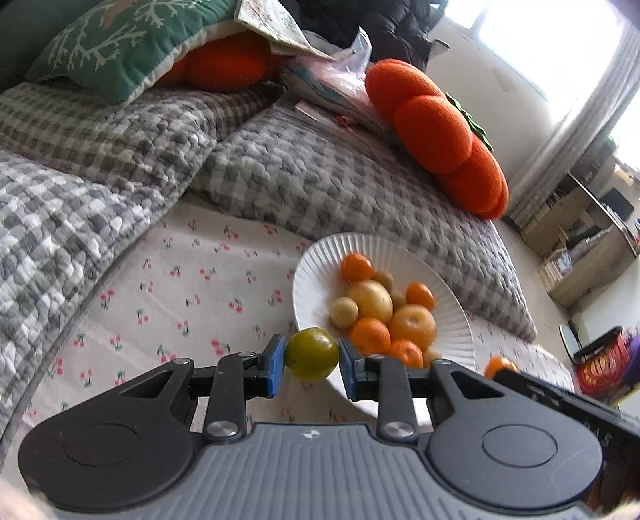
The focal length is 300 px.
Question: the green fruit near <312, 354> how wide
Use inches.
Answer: 1.0 inches

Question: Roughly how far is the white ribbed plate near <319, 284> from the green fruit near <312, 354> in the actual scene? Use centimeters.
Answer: 14.6 centimeters

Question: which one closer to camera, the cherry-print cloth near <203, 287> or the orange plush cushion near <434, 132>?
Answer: the cherry-print cloth

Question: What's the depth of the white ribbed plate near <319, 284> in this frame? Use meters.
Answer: 0.282 meters

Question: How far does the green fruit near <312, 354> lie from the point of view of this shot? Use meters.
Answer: 0.138 meters

